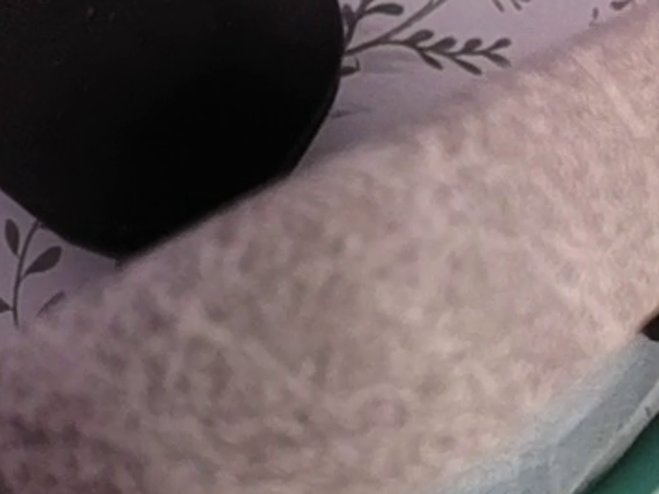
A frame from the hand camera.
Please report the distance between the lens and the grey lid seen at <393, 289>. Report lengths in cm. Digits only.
2.8
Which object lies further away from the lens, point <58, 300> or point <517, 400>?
point <58, 300>
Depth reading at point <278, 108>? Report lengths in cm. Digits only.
9.1
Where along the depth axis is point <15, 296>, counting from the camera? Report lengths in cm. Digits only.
10.2
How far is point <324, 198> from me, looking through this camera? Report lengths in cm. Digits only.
2.8
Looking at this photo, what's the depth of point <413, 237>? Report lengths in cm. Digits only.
2.9
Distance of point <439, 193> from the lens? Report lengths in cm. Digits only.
3.0
